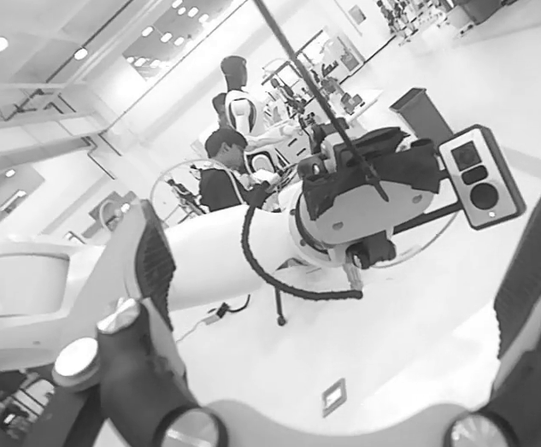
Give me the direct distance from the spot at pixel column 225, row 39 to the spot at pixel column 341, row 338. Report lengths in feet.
18.4 ft
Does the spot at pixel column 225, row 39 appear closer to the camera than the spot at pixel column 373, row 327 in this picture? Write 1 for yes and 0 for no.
0
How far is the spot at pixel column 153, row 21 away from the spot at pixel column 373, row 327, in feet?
20.8 ft
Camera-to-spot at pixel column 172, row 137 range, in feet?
21.9 ft
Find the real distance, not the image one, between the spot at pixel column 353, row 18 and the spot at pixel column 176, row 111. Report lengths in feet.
10.8 ft
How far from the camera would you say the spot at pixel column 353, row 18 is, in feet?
18.7 ft
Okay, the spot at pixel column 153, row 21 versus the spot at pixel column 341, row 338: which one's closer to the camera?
The spot at pixel column 341, row 338
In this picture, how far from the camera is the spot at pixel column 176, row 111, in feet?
21.4 ft
